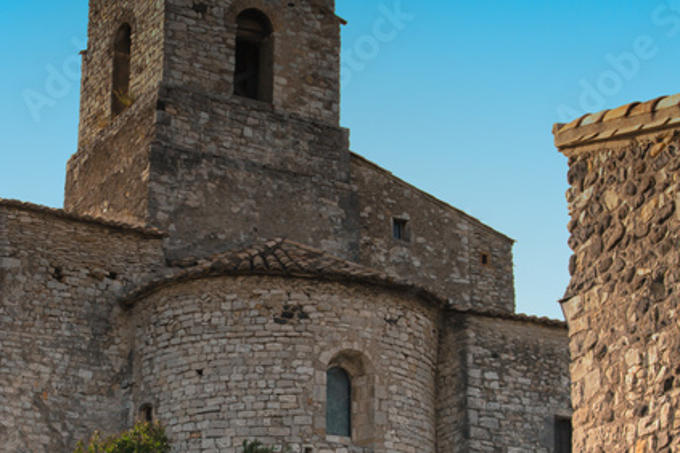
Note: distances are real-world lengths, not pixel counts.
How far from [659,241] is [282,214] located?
52.7 ft

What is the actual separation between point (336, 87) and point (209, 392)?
878 centimetres

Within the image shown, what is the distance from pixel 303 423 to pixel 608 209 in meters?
10.6

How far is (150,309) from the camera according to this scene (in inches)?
896

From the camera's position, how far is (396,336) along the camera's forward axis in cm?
2238

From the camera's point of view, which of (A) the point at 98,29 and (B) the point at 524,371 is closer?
(B) the point at 524,371

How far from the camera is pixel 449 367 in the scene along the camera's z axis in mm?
23450

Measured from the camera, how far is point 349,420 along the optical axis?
2188 centimetres

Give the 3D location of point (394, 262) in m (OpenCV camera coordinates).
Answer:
(1.05, 0.71, 27.77)

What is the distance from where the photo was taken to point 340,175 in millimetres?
27428

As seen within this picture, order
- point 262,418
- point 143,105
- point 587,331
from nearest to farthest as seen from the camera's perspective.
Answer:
point 587,331 → point 262,418 → point 143,105

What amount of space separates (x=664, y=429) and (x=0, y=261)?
48.9 ft

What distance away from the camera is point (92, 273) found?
23.5 meters

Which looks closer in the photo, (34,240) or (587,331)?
(587,331)

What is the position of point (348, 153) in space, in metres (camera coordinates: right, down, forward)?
(0.14, -1.41, 27.72)

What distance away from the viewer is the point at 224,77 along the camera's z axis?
88.8 ft

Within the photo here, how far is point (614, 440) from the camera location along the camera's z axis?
10.8m

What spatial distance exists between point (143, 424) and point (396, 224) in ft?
27.2

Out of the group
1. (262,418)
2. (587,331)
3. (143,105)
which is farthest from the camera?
(143,105)

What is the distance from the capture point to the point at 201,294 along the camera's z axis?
2206 centimetres

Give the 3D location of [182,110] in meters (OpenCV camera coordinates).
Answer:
(-2.92, -2.15, 26.21)

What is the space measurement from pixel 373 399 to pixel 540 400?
11.8ft
